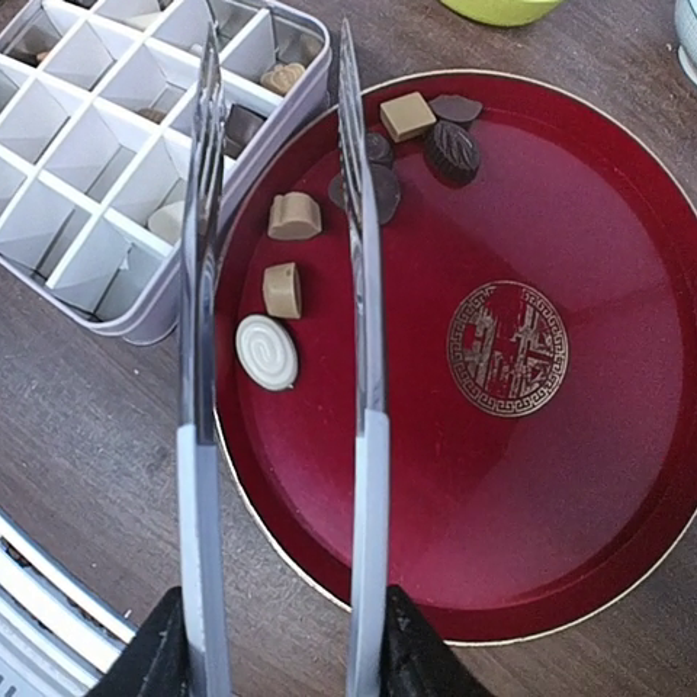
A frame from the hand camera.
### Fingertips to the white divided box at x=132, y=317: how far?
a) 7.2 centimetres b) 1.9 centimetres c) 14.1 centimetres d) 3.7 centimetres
c

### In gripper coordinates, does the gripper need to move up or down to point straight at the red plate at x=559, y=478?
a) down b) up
a

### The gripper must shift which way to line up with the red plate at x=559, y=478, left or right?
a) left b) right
b

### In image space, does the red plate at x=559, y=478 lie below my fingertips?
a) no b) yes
a

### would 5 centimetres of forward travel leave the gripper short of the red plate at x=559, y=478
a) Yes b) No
a

